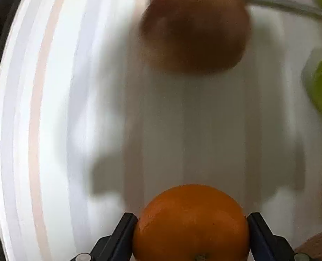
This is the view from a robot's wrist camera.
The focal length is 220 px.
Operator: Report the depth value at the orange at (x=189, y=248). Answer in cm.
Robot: It's roughly 8.0 cm from the lens.
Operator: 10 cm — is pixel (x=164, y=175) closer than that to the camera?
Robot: no
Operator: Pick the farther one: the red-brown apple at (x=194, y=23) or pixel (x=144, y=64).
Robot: Pixel (x=144, y=64), by depth.
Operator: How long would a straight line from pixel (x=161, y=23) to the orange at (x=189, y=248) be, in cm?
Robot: Straight line: 10.2 cm.
